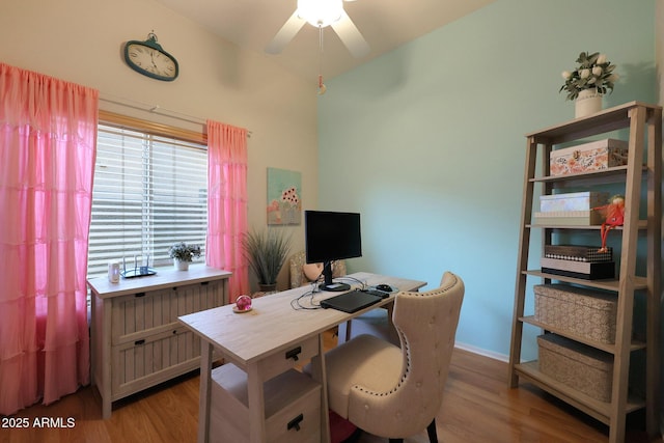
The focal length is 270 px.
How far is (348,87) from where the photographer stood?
322cm

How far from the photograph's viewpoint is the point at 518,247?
204 centimetres

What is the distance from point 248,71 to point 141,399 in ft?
9.67

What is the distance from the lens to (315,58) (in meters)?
2.98

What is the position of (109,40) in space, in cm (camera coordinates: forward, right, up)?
(198, -162, 132)

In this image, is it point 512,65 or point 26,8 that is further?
point 512,65

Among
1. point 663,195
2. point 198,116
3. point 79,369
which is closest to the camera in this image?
point 663,195

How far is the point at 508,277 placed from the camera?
2.19 metres

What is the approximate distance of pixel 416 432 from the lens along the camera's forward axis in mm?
1104

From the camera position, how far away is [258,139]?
2912mm

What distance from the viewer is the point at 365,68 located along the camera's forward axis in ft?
10.0

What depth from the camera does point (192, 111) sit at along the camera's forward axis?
241 centimetres

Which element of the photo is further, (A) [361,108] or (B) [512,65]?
(A) [361,108]

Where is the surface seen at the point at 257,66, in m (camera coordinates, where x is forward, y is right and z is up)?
(2.90, -0.79, 1.66)

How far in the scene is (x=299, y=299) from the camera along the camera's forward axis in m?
1.57

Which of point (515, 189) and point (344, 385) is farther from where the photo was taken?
point (515, 189)

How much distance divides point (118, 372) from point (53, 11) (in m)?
2.34

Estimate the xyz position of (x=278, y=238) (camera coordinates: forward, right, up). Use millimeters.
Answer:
(3113, -614, -191)

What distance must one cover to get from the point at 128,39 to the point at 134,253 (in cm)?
165

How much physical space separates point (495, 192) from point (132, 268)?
2.99m

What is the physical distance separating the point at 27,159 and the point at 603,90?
3.39 m

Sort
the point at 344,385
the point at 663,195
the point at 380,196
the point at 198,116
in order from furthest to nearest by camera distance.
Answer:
1. the point at 380,196
2. the point at 198,116
3. the point at 663,195
4. the point at 344,385

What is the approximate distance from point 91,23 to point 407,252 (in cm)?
310
